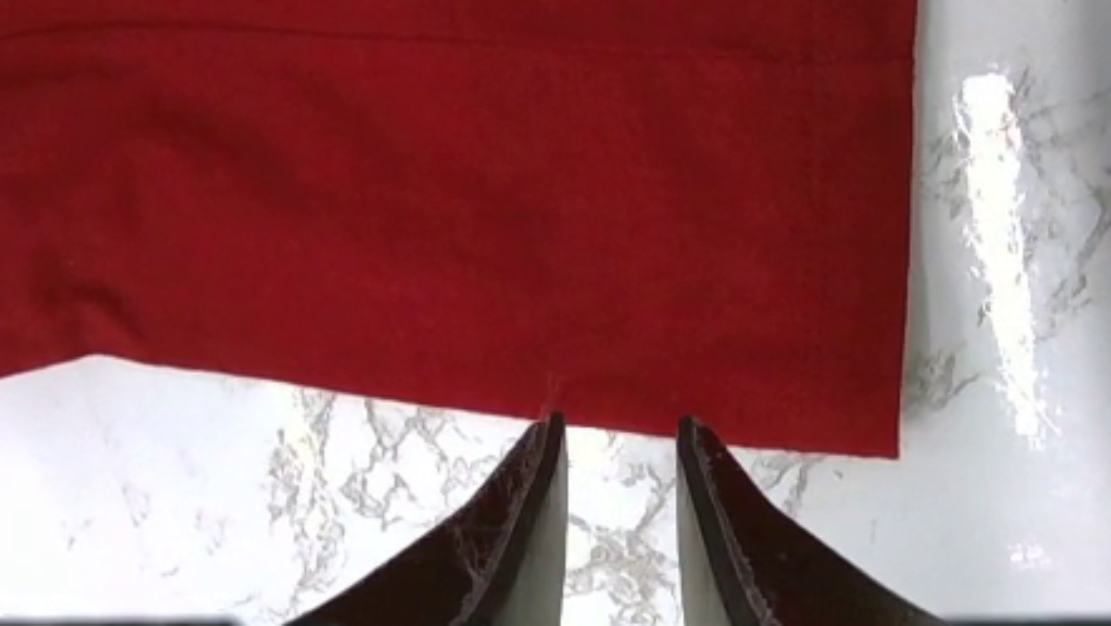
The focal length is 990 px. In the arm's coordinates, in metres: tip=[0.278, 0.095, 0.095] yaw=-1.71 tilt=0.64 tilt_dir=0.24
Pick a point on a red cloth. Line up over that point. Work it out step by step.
Red cloth: pixel (385, 131)
Spot straight below the gripper: (710, 309)
Error right in the picture ≈ -0.076 m
Error up in the picture ≈ 0.038 m
Picture right, in the arm's axes = (cos(yaw), sin(yaw)) = (cos(-1.71), sin(-1.71)) = (-0.139, -0.990)
Picture up, in the arm's axes = (-sin(yaw), cos(yaw)) = (0.990, -0.139)
Move = error right * picture right + error up * picture up = -0.076 * (-0.139, -0.990) + 0.038 * (0.990, -0.139) = (0.048, 0.070) m
Target = tip + move = (0.278, 0.095) + (0.048, 0.070) = (0.326, 0.165) m
Length of the move = sqrt(0.048^2 + 0.070^2) = 0.085 m
Already lined up (within 0.02 m)? 0.085 >= 0.02, so no
